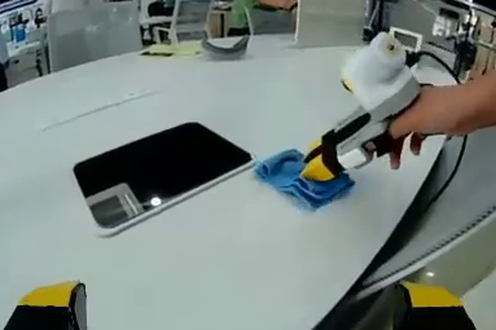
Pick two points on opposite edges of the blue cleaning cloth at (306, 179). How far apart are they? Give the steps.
Actual size ≈ 10.7 cm
Endpoints: (267, 160), (340, 197)
Apparent size = √((340 - 267)² + (197 - 160)²) = 82 px
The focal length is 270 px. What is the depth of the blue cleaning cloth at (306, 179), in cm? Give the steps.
Distance from the camera = focal length · actual size / apparent size = 270 · 10.7 / 82 = 35.2 cm
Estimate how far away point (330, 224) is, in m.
0.299
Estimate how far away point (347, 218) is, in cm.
30.7
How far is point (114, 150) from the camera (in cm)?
41.2
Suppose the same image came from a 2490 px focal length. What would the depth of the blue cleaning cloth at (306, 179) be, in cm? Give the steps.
Distance from the camera = focal length · actual size / apparent size = 2490 · 10.7 / 82 = 324.9 cm
